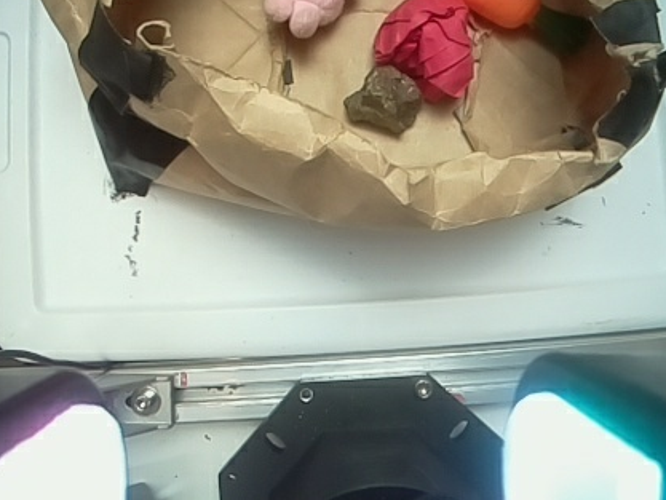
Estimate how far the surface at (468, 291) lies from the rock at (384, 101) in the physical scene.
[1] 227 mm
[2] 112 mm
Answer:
[2] 112 mm
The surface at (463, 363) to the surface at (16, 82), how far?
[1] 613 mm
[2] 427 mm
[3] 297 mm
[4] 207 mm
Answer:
[3] 297 mm
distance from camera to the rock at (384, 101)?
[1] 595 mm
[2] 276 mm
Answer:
[2] 276 mm
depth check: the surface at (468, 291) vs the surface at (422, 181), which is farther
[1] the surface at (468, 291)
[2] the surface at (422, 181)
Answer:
[1] the surface at (468, 291)
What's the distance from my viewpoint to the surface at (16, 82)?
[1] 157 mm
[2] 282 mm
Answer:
[2] 282 mm
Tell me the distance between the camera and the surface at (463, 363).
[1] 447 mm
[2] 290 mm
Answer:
[2] 290 mm
